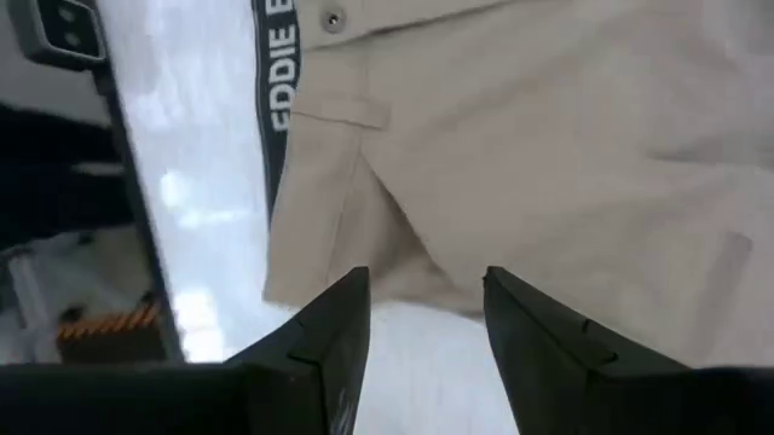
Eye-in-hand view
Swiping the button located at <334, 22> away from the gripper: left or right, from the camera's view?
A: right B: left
B
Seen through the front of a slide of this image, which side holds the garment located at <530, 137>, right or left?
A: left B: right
B
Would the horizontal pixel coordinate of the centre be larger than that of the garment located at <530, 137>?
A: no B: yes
A
